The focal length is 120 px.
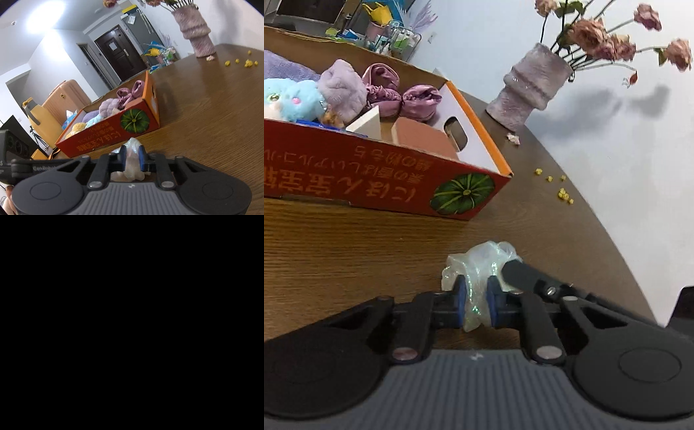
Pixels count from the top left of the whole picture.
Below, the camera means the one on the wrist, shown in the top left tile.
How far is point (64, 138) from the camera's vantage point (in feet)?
1.213

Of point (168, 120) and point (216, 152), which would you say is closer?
point (216, 152)

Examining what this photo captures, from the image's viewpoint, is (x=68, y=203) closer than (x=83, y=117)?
Yes

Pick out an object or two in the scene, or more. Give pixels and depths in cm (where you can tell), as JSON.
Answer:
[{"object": "crumpled clear plastic bag", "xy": [133, 167]}, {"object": "orange cardboard box", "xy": [105, 134], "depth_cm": 26.4}, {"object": "wooden table", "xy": [206, 115], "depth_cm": 19.0}, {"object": "fuzzy pink vase", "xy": [195, 33], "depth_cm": 34.9}]

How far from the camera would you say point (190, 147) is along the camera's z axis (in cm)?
16.5

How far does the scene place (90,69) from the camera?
3014 mm

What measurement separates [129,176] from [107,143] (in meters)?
0.167

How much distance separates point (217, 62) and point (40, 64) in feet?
12.070

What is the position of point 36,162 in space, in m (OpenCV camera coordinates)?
(-0.098, 0.043, 0.091)

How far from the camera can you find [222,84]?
0.221 meters

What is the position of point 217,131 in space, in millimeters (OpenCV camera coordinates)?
(128, 18, 154)

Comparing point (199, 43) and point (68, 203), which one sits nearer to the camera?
point (68, 203)

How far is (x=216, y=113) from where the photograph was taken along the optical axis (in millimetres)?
179

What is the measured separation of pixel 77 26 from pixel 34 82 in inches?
86.09

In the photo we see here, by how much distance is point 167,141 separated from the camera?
201mm

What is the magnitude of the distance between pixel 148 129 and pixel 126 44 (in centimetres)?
455.5

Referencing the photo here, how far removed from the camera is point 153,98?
274 mm

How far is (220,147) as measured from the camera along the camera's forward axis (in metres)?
0.132
